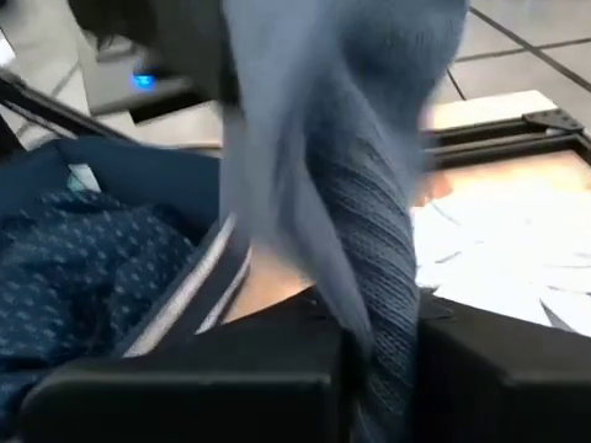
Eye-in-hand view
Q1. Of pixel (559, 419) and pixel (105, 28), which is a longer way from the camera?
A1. Pixel (105, 28)

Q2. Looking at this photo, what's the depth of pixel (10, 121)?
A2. 0.462 m

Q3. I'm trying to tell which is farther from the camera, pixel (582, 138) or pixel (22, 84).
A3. Pixel (582, 138)

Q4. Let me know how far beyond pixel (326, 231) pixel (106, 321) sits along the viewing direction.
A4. 0.254 m

